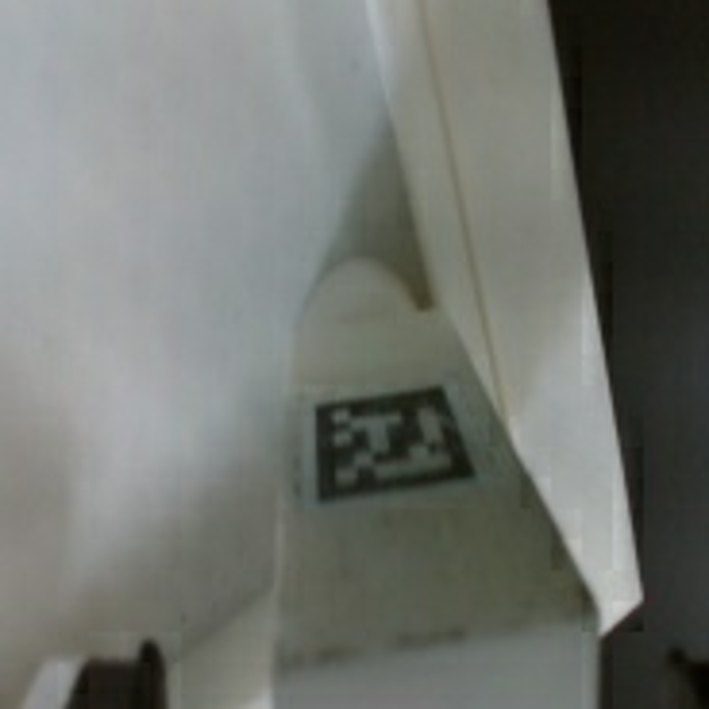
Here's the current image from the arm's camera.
Check if the surface at 549,552 is closer to camera than the surface at 491,171. (Y/N)

Y.

I'd like to know the distance between the surface at 464,576 and the surface at 491,171. [centimeters]

6.2 centimetres.

The surface at 464,576 and the surface at 229,525: which one is nearer to the camera?

The surface at 464,576.

For this image, determine the depth of the surface at 498,163. [centimeters]

11.4 centimetres.

does the camera sit more than 30 centimetres from the surface at 687,356
(Y/N)

N.

How far from the camera would you say the surface at 579,691 is? [centimeters]

5.9 centimetres.

